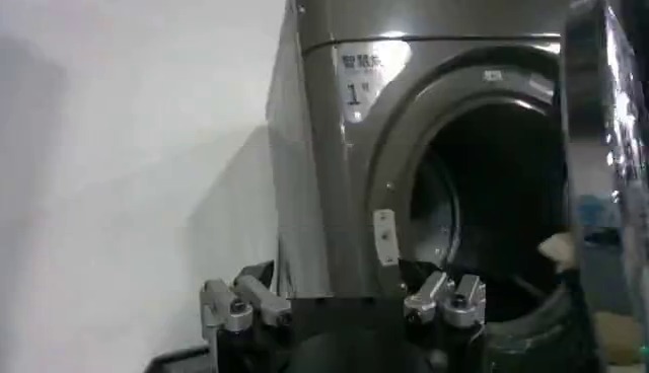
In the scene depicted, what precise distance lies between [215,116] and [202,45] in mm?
259

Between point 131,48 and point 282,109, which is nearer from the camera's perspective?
point 282,109

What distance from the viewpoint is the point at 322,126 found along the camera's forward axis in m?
0.495

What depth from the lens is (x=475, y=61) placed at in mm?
554

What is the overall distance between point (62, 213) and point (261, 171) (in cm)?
61.4

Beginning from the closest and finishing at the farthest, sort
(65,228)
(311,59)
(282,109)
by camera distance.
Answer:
(311,59)
(282,109)
(65,228)

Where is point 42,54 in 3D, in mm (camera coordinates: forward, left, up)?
(1037, 884, 426)

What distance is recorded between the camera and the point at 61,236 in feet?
3.288

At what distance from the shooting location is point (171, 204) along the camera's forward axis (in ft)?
3.591

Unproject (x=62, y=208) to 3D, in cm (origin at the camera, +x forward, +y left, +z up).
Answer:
(101.0, 80.1, -5.3)

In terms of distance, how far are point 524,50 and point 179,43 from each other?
1.064 meters

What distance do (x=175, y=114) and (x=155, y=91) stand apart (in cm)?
9.8

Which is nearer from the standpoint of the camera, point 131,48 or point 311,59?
point 311,59

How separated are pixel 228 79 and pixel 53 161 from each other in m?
0.601

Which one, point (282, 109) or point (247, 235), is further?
point (247, 235)

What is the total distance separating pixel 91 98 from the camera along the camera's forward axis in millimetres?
1062

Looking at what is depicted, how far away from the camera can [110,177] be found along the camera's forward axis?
105.5 cm

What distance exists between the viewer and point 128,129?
1082 millimetres

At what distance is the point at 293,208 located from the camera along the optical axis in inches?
28.68

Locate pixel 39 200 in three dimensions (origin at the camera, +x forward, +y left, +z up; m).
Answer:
(0.997, 0.860, -0.028)

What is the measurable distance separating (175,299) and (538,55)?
1.139 meters

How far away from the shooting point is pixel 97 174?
104.6 cm

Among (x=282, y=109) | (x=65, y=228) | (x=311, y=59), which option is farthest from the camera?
(x=65, y=228)
